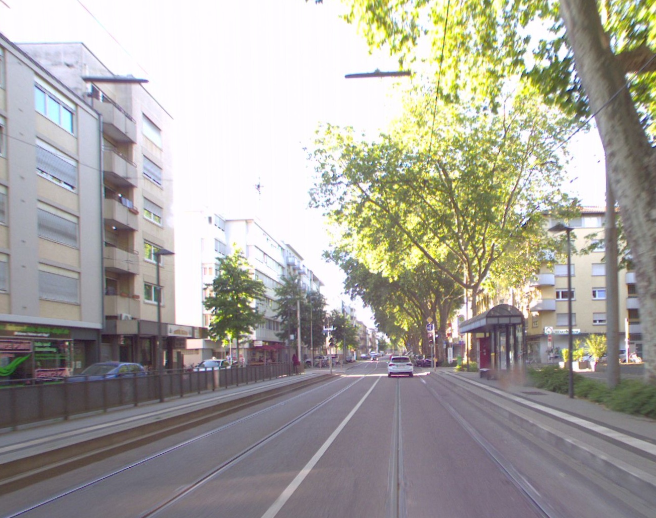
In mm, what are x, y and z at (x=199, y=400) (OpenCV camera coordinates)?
(-3680, 4133, 14355)

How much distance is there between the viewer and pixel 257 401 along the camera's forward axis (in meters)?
15.8

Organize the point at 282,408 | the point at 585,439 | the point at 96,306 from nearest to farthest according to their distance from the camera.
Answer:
the point at 585,439 < the point at 282,408 < the point at 96,306

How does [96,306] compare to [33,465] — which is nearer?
[33,465]

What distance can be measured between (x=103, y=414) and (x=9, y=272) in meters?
13.5

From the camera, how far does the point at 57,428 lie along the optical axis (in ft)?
31.5

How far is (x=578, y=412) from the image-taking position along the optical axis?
27.5 feet

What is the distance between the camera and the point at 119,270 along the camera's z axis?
1224 inches

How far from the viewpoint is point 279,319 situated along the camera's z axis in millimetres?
68298

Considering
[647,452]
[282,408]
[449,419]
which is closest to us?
[647,452]

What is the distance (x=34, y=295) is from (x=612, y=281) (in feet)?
77.3

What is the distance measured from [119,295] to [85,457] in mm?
26337

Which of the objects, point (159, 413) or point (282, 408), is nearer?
point (159, 413)

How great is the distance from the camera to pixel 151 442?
8.93 m

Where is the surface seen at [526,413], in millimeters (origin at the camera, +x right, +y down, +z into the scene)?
(3816, 2882, 8591)

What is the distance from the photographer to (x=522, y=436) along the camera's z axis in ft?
24.2

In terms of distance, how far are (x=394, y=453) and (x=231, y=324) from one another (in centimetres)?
3077

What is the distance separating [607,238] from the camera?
10.9m

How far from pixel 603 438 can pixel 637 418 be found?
7.43 ft

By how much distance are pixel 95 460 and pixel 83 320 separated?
841 inches

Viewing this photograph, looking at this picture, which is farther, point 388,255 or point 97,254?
point 388,255

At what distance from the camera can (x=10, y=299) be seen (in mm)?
22381

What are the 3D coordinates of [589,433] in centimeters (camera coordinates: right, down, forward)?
(367, 238, 611)
